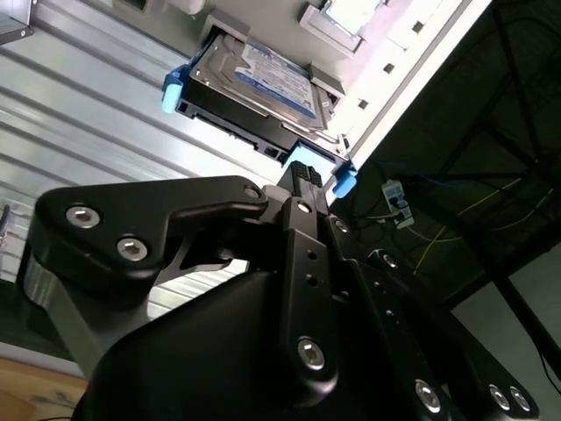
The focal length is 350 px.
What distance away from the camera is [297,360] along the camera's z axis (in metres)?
0.062

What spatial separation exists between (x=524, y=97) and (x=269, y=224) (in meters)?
1.149

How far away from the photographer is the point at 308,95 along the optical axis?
0.832 ft

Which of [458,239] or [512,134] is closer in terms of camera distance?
[512,134]

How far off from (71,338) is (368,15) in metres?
0.299

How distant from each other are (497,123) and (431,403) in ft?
4.521

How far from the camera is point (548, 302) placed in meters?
1.224

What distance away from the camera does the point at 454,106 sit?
1.163 m

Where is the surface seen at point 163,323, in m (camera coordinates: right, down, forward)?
(-0.022, 0.021, 0.065)

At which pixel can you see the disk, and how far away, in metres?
(264, 79), 0.228 metres

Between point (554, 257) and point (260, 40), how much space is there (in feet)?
4.711

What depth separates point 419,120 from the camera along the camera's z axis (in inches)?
47.12

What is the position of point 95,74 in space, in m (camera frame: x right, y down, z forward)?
(-0.172, -0.127, 0.324)

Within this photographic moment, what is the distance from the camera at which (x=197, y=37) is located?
0.987ft

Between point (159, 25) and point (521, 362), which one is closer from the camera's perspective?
point (159, 25)

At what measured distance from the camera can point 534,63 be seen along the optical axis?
107.5 centimetres

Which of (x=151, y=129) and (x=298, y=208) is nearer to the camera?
(x=298, y=208)

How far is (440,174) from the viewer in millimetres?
1267
